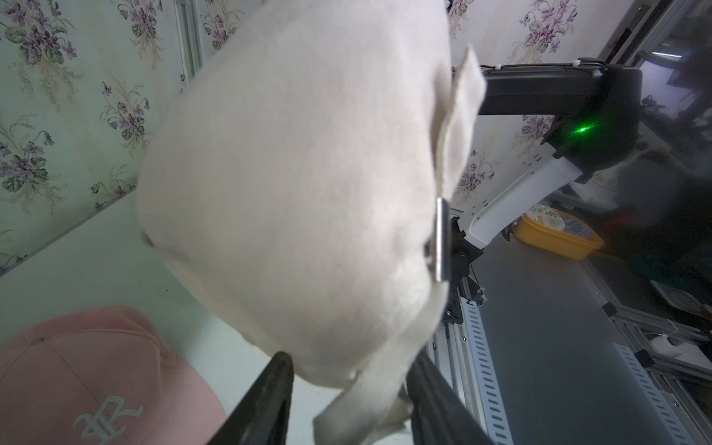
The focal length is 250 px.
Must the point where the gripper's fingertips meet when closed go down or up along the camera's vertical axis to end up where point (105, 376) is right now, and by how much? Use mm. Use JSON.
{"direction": "down", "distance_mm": 105}

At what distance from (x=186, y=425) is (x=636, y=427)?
740 mm

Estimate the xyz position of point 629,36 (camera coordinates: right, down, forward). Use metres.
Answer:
(0.638, -0.392, 0.571)

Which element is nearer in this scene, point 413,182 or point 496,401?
point 413,182

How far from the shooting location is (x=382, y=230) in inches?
2.58

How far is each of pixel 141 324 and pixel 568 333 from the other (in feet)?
2.72

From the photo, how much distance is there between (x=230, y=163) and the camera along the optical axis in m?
0.07

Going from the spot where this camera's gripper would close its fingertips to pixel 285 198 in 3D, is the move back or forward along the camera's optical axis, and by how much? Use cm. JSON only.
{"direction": "back", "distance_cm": 2.7}

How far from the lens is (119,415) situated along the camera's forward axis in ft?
0.85

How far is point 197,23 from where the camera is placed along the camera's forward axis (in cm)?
65.6

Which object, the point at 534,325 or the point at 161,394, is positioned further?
the point at 534,325

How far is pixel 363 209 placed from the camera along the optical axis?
65mm

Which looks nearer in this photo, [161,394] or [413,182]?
[413,182]

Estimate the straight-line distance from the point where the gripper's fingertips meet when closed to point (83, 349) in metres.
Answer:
0.35

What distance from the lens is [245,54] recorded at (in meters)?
0.07

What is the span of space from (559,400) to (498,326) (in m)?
0.14

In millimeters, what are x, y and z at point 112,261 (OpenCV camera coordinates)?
(-436, 73, 456)

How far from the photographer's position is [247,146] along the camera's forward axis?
0.232 feet

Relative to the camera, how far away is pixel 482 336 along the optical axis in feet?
1.70

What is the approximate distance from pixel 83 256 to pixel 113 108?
307mm

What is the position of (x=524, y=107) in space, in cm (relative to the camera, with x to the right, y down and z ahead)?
(23.7, -14.4, 34.2)

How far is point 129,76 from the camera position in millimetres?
561

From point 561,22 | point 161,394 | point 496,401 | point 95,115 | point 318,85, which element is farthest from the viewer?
point 561,22

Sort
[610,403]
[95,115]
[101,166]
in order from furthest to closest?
[101,166], [95,115], [610,403]

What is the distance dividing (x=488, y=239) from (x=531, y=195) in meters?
0.10

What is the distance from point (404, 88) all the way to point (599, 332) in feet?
2.75

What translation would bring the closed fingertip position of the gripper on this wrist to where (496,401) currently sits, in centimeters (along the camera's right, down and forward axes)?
(25.1, 24.4, 33.6)
